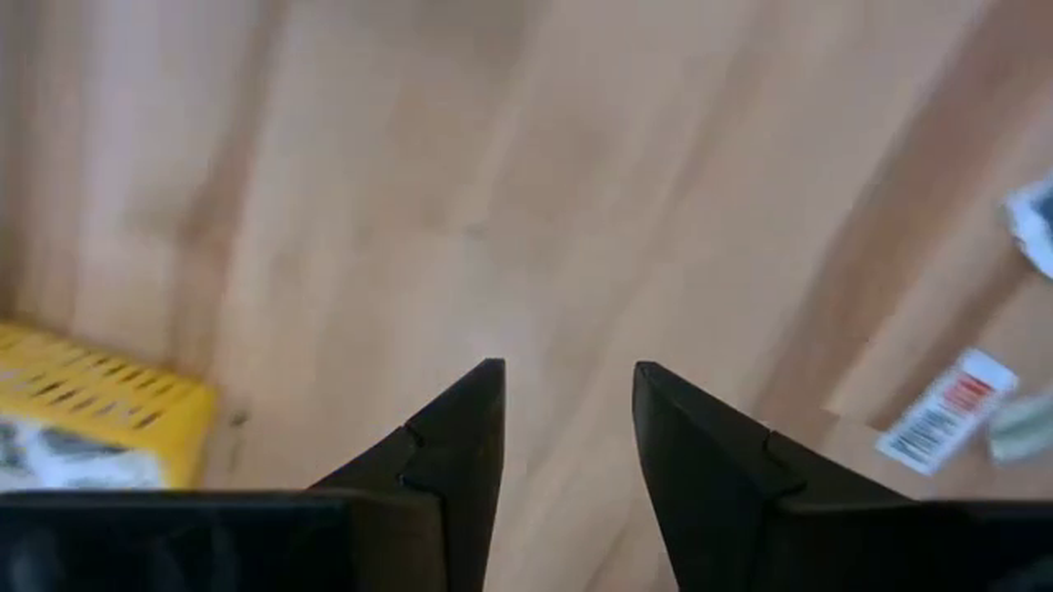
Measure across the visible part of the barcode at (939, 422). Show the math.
Actual size ~ 6.4 cm
Endpoints: (900, 462), (1000, 362)
Size in the image = sqrt((1000 - 900)**2 + (462 - 362)**2) = 141 px
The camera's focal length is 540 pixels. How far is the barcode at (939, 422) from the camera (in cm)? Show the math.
Depth = focal length * actual size / size in the image = 540 * 6.4 / 141 = 24.5 cm
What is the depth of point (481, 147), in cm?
20.1
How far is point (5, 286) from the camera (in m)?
0.217
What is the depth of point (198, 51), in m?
0.186
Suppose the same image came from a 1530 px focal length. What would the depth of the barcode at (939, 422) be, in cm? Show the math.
Depth = focal length * actual size / size in the image = 1530 * 6.4 / 141 = 69.4 cm
